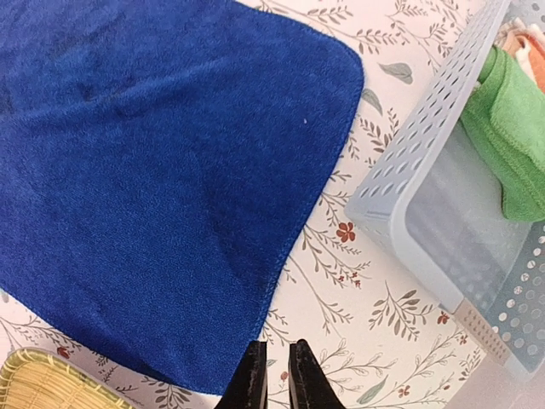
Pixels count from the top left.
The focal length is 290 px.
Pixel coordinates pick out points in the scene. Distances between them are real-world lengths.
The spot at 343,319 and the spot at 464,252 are 12.0 cm apart.
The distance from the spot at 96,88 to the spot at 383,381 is 32.0 cm.
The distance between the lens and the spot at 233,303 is 18.3 cm.
